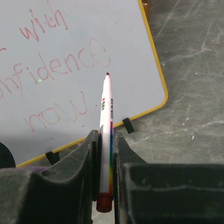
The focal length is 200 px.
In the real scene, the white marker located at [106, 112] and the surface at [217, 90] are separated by 348 millimetres, point to point.
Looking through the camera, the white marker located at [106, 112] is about 160 millimetres away.
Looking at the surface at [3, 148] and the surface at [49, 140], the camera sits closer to the surface at [3, 148].
